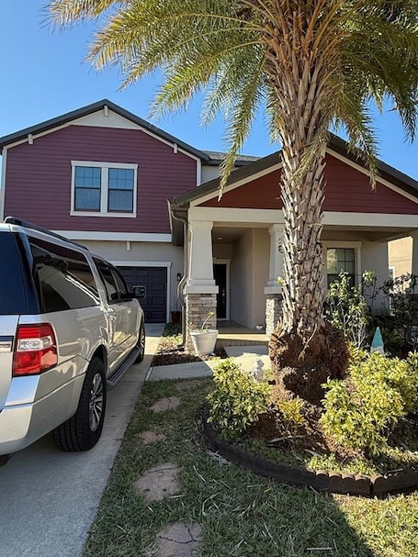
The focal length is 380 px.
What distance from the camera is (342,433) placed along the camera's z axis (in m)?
3.34

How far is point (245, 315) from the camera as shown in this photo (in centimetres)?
1273

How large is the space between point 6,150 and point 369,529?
16.0 metres

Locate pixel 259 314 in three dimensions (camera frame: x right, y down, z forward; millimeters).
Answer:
(1634, 1134, 11925)

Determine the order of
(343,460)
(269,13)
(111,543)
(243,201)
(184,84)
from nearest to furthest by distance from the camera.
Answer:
(111,543) < (343,460) < (269,13) < (184,84) < (243,201)

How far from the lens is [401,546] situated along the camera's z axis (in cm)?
239

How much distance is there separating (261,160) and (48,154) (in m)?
9.48

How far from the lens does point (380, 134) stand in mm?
7246

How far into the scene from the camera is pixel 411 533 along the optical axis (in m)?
2.51

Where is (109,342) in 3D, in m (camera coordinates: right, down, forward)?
(-1.24, 0.81, 4.82)

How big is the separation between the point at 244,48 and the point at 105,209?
32.0 ft

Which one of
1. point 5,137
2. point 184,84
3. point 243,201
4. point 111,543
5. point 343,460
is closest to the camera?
point 111,543

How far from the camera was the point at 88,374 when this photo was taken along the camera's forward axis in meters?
3.81

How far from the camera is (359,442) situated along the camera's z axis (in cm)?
328

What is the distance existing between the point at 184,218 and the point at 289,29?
5.73 meters

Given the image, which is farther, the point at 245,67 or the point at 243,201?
the point at 243,201

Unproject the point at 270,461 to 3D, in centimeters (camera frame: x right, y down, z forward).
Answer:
(55, 161, 332)

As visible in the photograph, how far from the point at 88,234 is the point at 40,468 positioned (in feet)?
39.0

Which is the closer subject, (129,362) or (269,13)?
(269,13)

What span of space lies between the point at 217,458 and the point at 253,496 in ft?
2.27

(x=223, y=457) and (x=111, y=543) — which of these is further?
(x=223, y=457)

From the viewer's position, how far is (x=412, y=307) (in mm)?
8522

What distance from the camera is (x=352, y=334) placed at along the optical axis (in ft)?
23.4
